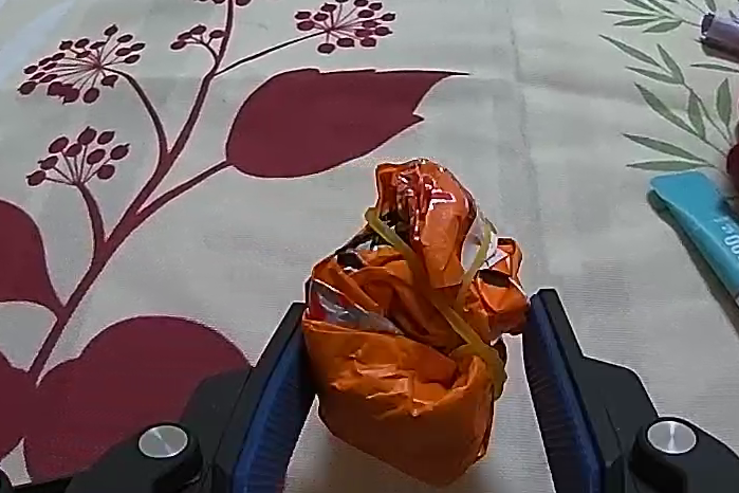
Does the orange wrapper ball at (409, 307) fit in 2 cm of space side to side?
no
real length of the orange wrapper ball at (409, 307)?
5.3 cm
